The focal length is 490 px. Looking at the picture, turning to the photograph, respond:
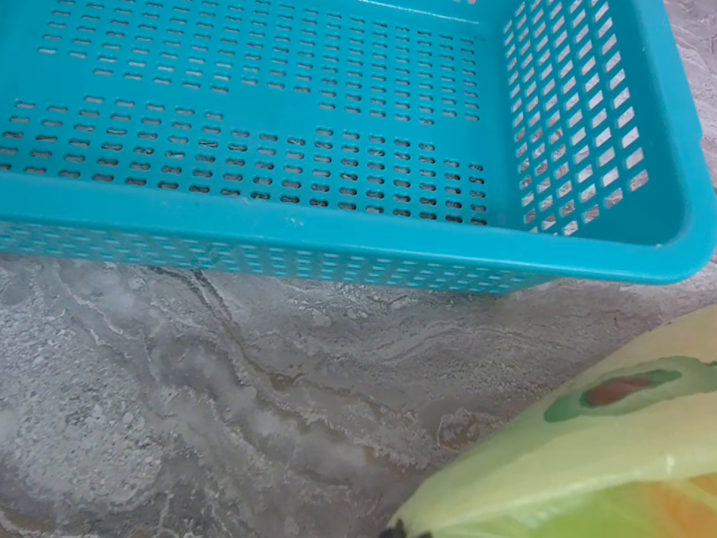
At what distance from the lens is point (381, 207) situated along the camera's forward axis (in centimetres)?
27.5

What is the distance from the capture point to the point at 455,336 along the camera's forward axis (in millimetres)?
252

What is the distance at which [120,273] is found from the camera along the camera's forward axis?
0.810 feet

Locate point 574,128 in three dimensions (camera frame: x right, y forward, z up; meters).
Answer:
(0.110, 0.239, 0.066)

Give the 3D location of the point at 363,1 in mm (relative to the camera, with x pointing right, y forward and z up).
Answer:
(5, 335, 168)

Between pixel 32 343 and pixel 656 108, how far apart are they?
0.921 ft

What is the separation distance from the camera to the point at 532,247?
0.508 ft

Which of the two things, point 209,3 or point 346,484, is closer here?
point 346,484

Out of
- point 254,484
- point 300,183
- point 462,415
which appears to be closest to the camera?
point 254,484

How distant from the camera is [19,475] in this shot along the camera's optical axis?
0.209m

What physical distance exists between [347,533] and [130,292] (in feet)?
0.467

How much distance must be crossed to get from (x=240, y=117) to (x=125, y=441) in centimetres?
16.5

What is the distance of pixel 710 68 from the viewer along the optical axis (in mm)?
366

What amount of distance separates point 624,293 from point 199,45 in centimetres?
28.5

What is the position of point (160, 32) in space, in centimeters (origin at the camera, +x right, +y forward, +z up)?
(-11.4, 30.4, 12.9)

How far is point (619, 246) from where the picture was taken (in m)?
0.158

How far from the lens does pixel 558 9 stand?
10.63 inches

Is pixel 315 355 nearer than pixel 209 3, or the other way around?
pixel 315 355

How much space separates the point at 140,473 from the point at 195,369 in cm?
4.4

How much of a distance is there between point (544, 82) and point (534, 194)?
0.202 ft

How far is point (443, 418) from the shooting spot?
0.771ft

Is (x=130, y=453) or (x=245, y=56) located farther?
(x=245, y=56)

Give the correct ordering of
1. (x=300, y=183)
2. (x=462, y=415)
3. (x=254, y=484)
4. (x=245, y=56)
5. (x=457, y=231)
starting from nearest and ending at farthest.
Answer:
(x=457, y=231) < (x=254, y=484) < (x=462, y=415) < (x=300, y=183) < (x=245, y=56)
